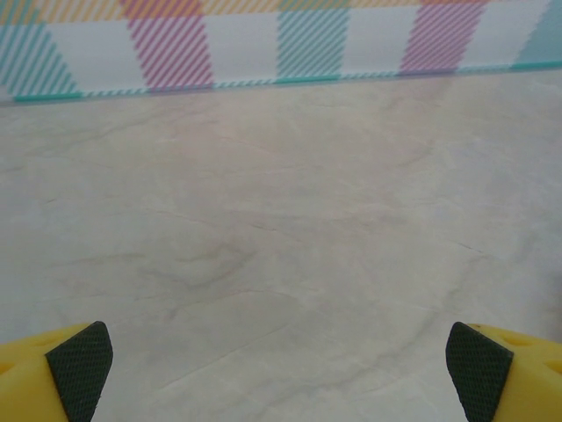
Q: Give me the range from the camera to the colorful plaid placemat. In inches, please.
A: 15.9 inches
